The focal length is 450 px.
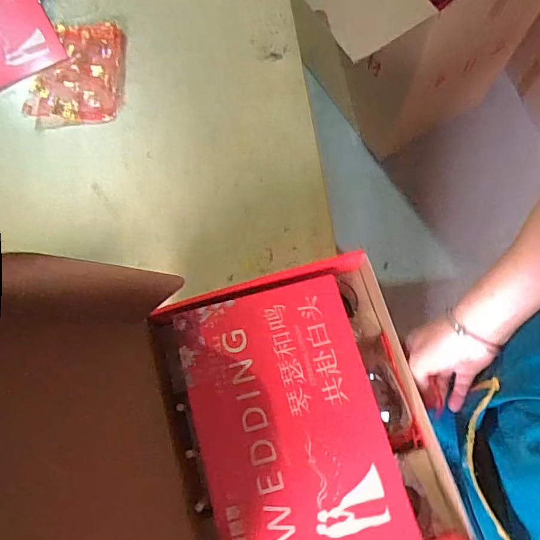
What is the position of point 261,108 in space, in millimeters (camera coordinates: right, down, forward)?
(-14, -275, 773)

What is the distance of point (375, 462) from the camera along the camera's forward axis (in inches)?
19.38

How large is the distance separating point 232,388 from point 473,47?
3.779 ft

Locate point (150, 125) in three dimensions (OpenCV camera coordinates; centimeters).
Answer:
(-19.6, -23.8, 74.7)

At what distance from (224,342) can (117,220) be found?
0.30 m

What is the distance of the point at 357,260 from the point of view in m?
0.56

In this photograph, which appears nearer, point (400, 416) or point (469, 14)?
point (400, 416)

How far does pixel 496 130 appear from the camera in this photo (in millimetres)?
1616

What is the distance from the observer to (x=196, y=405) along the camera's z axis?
19.98 inches

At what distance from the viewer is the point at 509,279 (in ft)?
1.42

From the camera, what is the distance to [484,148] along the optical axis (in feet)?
5.42

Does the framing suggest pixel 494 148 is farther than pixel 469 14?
Yes

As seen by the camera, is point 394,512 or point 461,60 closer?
point 394,512

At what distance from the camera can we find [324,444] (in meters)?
0.49

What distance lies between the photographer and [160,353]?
51.9cm

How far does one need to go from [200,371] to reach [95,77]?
0.55 metres

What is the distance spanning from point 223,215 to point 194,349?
250 millimetres

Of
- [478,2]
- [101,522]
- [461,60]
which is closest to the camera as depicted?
[101,522]

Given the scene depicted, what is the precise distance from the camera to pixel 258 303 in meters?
0.54

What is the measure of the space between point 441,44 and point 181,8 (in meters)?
0.65

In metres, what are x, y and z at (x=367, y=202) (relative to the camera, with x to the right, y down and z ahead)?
(0.312, -0.217, 1.453)

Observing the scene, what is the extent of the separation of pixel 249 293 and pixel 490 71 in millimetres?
1258

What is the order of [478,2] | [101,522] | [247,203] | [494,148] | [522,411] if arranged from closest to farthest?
[522,411]
[101,522]
[247,203]
[478,2]
[494,148]
